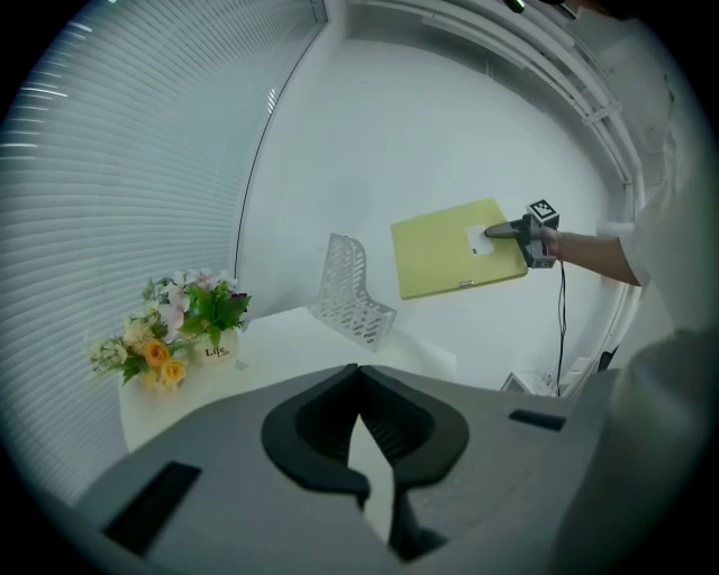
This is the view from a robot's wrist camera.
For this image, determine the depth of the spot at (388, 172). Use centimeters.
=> 81.7 cm, roughly.
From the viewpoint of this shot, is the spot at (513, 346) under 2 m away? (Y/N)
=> Y
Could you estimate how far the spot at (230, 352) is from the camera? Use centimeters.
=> That's 30.7 cm.
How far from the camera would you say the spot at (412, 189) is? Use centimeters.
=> That's 82.8 cm.
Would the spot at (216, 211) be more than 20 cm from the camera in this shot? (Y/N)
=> Y
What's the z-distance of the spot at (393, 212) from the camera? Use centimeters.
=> It's 86.1 cm away.
